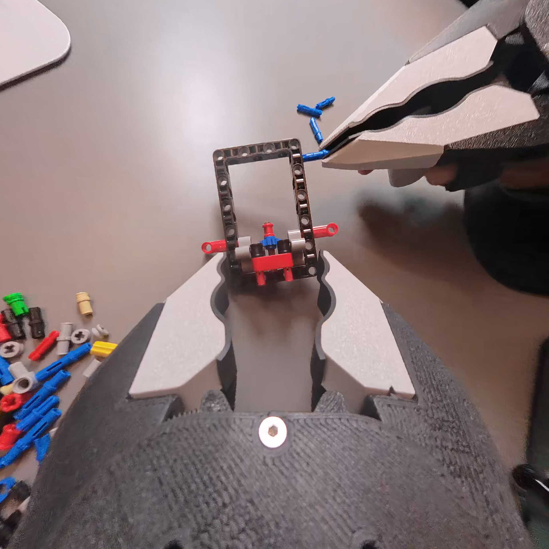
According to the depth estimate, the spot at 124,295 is 13.6 cm from the camera.
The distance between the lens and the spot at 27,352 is 11.6 cm.
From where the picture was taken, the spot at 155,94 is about 17.8 cm away.
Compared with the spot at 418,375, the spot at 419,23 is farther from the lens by 25.6 cm.
